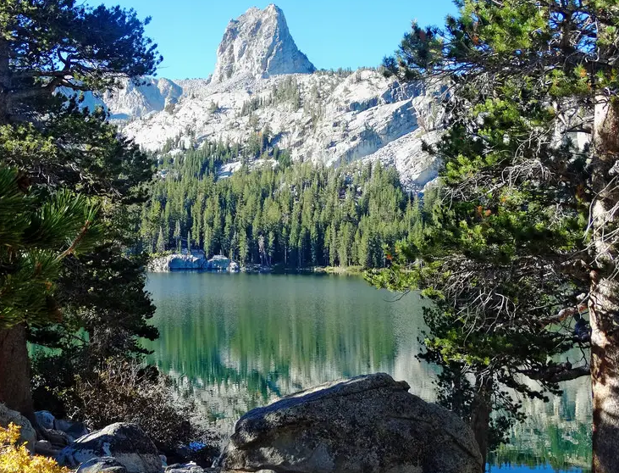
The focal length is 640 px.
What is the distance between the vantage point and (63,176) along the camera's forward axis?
10.4m

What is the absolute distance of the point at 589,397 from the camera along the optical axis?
22387mm

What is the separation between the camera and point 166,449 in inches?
446

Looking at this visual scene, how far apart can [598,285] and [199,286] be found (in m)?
58.9

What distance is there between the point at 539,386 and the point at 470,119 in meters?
15.1

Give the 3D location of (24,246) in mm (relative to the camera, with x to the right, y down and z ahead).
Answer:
(-1389, 48, 3056)

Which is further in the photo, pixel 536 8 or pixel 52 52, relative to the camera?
pixel 52 52

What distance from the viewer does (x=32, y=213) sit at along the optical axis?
10.2 feet

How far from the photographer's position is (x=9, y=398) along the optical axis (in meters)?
10.2

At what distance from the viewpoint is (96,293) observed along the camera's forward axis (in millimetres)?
11767

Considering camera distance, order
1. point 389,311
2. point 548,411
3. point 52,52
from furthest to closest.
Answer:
point 389,311, point 548,411, point 52,52

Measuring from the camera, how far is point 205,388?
2180 cm

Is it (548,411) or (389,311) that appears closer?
(548,411)

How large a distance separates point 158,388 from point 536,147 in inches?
309

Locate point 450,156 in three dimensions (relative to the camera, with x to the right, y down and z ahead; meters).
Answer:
(2.14, -1.21, 9.95)

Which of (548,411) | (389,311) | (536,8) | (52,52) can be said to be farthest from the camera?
(389,311)

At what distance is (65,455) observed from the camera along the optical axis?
26.0 ft

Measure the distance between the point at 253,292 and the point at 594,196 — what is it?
2103 inches

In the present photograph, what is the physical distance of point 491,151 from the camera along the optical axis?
8539 millimetres

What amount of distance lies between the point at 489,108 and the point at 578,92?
1.18m

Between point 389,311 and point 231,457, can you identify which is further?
point 389,311

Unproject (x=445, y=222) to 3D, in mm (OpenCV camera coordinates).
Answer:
(1975, -202, 9530)

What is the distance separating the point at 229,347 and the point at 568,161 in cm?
2260
